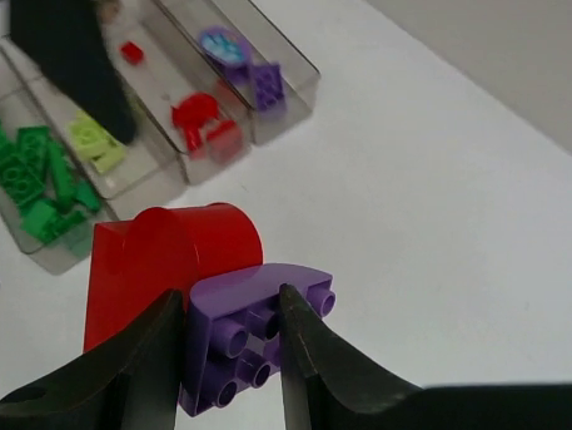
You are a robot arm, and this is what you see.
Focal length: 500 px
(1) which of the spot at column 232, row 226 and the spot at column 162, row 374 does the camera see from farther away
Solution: The spot at column 232, row 226
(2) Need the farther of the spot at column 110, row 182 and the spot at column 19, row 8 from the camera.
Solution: The spot at column 110, row 182
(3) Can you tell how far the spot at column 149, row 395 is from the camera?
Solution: Approximately 10.0 centimeters
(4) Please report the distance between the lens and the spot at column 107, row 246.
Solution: Approximately 17.7 centimeters
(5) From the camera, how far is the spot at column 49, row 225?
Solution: Approximately 43.6 centimeters
